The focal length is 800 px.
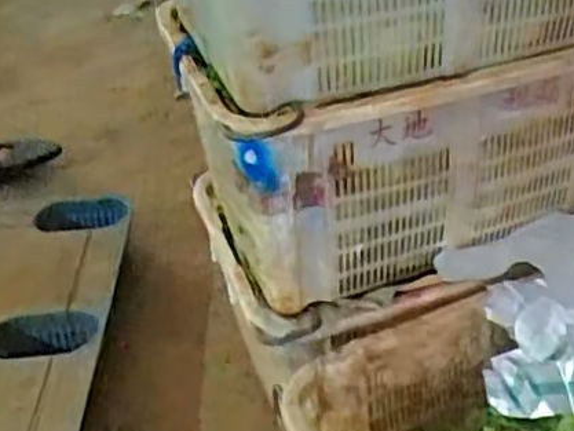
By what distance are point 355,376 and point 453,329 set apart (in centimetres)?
17.6

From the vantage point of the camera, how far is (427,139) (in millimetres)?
1065

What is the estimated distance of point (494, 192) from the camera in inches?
46.39

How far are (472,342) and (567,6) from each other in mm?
519

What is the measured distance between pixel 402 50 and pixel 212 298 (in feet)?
3.321

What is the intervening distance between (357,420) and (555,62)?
0.588 metres

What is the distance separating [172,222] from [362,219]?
1.169 m

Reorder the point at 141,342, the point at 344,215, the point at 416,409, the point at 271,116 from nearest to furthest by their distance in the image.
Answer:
the point at 271,116 → the point at 344,215 → the point at 416,409 → the point at 141,342

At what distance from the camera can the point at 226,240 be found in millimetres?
1320

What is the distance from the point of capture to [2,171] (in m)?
2.258

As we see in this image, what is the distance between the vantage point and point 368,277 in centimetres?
119.2

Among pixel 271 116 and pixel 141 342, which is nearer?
pixel 271 116

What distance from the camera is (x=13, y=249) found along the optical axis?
77.61 inches

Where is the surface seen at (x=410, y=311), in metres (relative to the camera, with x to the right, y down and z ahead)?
(0.186, 0.145, 1.194)

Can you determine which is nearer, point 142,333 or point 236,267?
point 236,267

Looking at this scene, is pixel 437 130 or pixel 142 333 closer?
pixel 437 130

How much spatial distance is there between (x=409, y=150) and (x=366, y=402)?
373mm

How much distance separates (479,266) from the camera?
1.193m

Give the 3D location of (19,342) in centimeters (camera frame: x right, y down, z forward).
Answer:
(-51.5, 24.5, 166.6)

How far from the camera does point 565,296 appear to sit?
1084 mm

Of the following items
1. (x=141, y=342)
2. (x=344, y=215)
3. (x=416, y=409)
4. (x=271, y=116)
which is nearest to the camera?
(x=271, y=116)

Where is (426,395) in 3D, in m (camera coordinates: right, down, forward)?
(0.215, 0.279, 1.233)

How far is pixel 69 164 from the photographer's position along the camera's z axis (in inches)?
87.80
